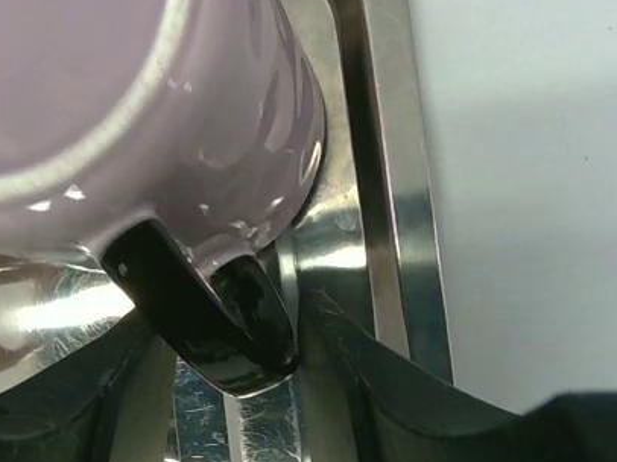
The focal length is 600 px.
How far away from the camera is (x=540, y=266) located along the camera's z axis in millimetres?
171

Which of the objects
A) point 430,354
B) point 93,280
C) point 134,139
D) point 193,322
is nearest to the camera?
point 134,139

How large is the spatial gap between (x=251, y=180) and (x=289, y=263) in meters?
0.063

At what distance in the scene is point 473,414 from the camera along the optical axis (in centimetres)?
7.4

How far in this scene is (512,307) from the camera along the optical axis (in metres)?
0.172

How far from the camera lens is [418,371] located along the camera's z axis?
9.5 cm

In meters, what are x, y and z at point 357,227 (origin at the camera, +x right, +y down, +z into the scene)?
(0.014, -0.001, 0.176)

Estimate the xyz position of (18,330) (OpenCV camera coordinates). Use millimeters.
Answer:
(-97, 34, 193)

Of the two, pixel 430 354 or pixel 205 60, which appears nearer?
pixel 205 60

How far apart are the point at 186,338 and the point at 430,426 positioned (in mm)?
52

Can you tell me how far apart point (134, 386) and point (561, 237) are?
127mm

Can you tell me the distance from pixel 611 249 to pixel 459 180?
4.4 cm

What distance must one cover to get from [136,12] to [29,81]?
0.020m

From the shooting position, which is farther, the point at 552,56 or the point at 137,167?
the point at 552,56

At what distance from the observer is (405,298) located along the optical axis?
17.1 cm

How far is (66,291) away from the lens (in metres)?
0.190

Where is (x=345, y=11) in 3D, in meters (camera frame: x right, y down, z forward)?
(0.011, -0.064, 0.176)

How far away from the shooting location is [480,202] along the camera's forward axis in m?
0.173

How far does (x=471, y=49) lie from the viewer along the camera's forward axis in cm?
17.3

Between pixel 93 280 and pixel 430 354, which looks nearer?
pixel 430 354

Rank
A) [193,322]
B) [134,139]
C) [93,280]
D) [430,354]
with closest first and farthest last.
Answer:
[134,139] → [193,322] → [430,354] → [93,280]

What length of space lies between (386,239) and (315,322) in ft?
0.197

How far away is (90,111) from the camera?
0.085 meters
